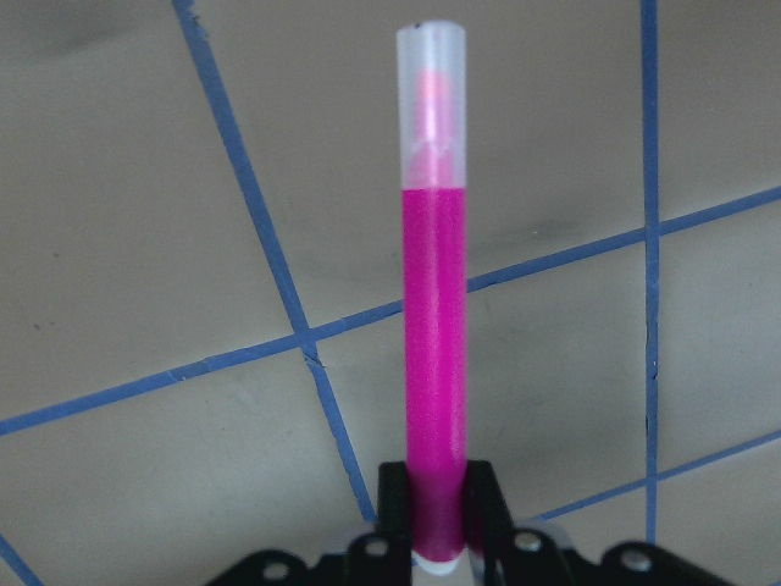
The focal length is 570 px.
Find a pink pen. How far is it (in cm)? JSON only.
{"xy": [432, 55], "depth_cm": 12.5}
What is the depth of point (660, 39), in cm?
32.0
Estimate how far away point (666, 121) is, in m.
0.343
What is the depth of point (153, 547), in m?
0.408
